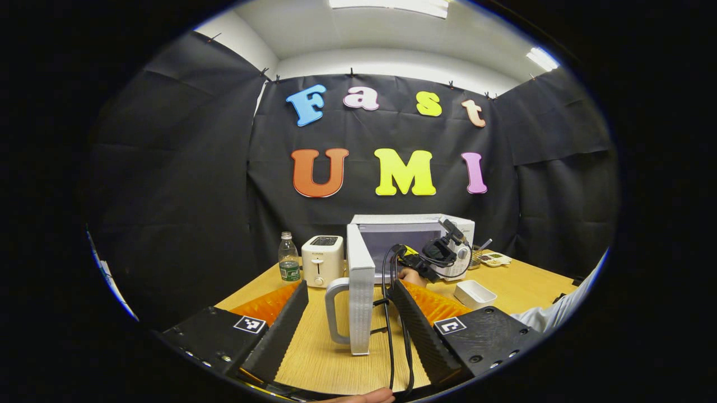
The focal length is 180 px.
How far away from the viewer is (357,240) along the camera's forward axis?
311 mm

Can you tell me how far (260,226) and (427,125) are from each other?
3.868 ft

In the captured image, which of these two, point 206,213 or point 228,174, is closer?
point 206,213

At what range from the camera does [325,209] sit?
908 millimetres

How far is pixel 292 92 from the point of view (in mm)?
899

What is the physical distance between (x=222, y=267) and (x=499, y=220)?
1.627 metres

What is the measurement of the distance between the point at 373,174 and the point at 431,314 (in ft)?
2.909

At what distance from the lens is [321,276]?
498mm

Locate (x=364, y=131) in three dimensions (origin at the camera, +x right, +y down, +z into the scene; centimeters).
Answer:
(5.6, -46.8, 93.6)

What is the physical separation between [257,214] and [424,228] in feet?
2.687

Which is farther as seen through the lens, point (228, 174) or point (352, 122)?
point (352, 122)

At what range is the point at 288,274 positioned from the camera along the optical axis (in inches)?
16.98

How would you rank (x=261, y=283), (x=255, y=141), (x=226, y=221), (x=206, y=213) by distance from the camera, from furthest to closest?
1. (x=255, y=141)
2. (x=226, y=221)
3. (x=206, y=213)
4. (x=261, y=283)

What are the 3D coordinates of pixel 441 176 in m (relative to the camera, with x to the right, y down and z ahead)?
(0.496, -0.185, 0.929)

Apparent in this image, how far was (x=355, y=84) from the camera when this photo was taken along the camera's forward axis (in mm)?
931

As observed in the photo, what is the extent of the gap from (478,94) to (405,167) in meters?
1.087

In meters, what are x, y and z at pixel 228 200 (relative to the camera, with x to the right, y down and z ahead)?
(-0.613, -0.024, 0.711)

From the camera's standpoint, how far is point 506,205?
87.9cm

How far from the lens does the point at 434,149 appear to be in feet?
3.072

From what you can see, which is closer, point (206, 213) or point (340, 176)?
point (206, 213)

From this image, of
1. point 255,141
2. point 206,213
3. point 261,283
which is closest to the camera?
point 261,283

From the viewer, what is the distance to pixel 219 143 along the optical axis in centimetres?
63.5

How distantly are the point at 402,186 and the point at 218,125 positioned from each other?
1.042m
